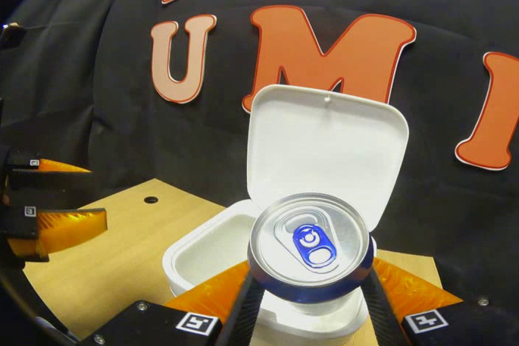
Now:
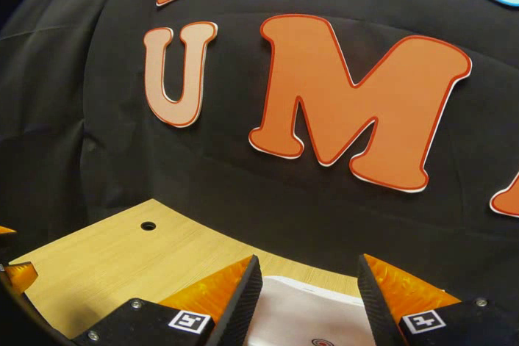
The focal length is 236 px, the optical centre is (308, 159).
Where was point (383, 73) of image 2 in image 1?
[345, 44]
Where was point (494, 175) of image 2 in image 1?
[455, 128]
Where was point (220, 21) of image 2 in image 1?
[218, 14]
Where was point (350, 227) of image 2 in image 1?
hidden
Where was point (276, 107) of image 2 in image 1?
[264, 76]
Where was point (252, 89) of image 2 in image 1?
[244, 65]
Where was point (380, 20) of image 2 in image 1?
[342, 5]
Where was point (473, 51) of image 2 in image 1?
[418, 23]
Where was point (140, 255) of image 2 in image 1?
[143, 224]
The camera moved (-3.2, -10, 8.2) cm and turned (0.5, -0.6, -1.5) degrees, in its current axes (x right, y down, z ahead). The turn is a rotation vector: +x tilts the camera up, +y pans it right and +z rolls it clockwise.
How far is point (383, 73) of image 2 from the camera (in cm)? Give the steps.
In image 1: (345, 44)
Lens distortion: too large to triangulate
Depth by eye ≈ 32.9 cm
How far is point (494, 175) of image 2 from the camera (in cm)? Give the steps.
In image 1: (455, 128)
Lens distortion: too large to triangulate
Depth by eye ≈ 32.8 cm
